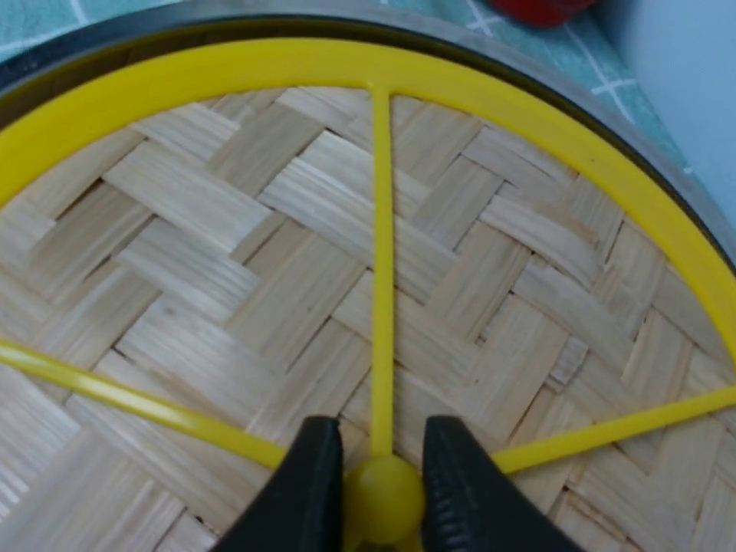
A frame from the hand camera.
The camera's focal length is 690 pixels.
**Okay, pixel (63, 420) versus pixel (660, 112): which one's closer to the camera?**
pixel (63, 420)

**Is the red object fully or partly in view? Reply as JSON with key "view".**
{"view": "partly"}

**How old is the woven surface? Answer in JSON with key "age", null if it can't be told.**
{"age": null}

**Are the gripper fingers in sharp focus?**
No, they're blurry

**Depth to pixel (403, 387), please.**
about 119mm

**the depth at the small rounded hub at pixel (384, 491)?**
about 106mm

